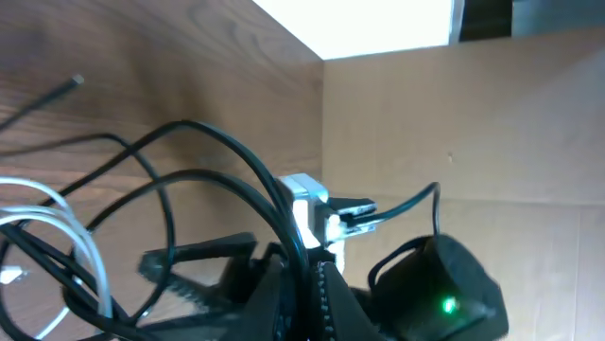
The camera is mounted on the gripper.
Prompt: Depth-wise, how much farther is the surface at column 531, row 153 than the surface at column 177, row 102?
Response: Roughly 0.318 m.

Prompt: The surface at column 4, row 121 and the surface at column 177, row 102: distance?
Response: Roughly 0.194 m.

Prompt: Work out whether the surface at column 367, row 131 or the surface at column 34, row 122 is the more distant one.
Response: The surface at column 367, row 131.

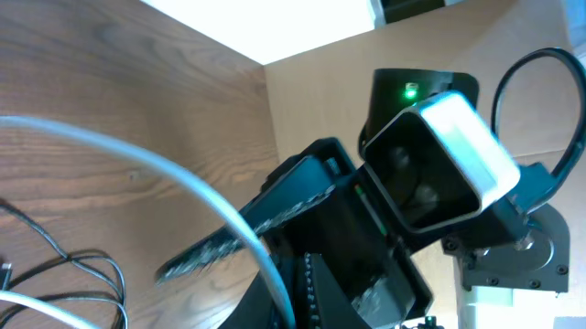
Prompt: Depth-wise, how much farther is the surface at column 278, row 110 than the surface at column 466, row 201?
Response: Roughly 0.846 m.

Prompt: The surface at column 353, row 303 and the surface at column 329, row 251: distance?
Response: Roughly 0.030 m.

Prompt: Work out whether the surface at column 168, row 58 or the surface at column 97, row 178 is the more distant one.
Response: The surface at column 168, row 58.

